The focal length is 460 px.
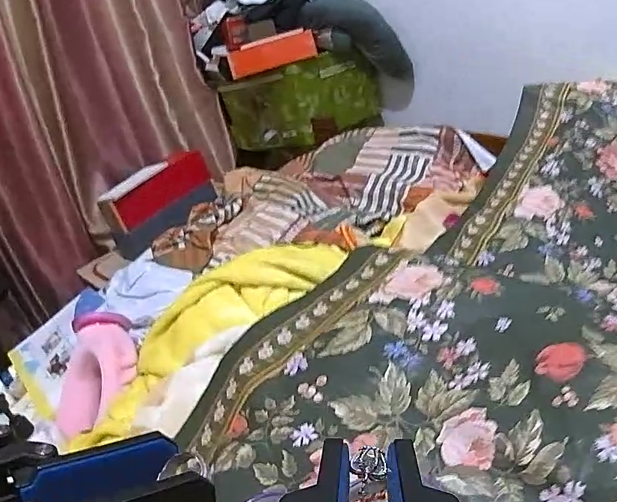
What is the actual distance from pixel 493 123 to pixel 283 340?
4.740ft

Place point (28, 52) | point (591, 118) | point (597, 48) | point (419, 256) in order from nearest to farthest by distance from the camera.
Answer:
point (419, 256)
point (591, 118)
point (597, 48)
point (28, 52)

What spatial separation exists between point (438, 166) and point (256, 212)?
0.40 meters

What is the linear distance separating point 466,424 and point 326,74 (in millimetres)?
1458

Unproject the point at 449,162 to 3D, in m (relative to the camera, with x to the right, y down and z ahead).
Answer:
(0.293, -0.195, 0.942)

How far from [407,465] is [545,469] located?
0.434ft

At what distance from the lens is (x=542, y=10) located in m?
1.15

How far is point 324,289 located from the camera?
0.38 metres

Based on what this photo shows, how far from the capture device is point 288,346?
0.32 metres

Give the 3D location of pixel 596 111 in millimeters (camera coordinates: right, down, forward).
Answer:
(375, -209, 519)

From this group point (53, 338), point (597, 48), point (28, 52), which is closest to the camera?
point (53, 338)

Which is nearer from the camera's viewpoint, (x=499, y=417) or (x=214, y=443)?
(x=499, y=417)

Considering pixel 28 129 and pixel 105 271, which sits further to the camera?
pixel 28 129

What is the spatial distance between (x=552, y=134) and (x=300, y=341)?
0.45m

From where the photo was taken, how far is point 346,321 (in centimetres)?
31.3

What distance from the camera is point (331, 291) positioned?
0.36 m

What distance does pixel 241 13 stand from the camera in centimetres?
147.7

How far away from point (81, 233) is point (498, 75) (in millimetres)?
1529

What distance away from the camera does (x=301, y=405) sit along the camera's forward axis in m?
0.26

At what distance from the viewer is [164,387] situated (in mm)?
352

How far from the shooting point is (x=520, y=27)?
4.038 ft

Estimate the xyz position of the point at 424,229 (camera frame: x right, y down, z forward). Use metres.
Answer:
(0.133, -0.027, 0.528)

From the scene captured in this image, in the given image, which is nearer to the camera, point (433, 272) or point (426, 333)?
point (426, 333)
